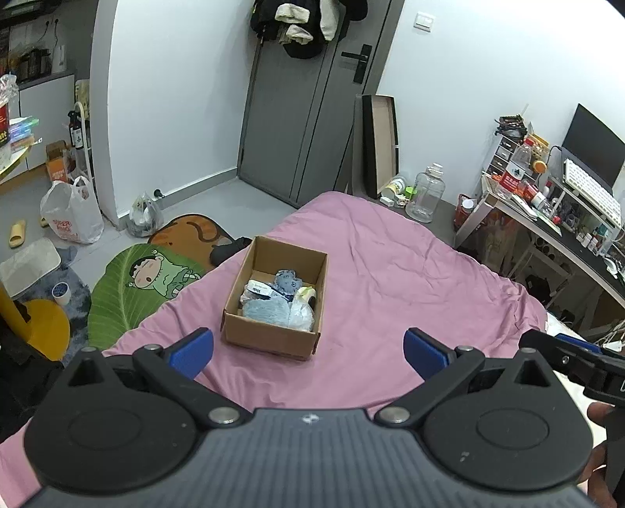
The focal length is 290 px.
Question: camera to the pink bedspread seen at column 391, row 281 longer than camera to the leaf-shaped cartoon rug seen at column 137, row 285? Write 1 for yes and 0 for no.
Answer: 0

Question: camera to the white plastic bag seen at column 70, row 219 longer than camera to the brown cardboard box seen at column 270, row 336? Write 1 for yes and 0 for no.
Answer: 1

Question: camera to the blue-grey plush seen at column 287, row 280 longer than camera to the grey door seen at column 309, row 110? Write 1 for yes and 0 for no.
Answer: 0

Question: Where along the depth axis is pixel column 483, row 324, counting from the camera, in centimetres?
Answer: About 63.8 cm

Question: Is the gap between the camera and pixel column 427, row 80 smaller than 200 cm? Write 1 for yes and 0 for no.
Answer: 1

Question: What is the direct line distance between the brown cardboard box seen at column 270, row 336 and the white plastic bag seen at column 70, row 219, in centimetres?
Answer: About 119.3 cm

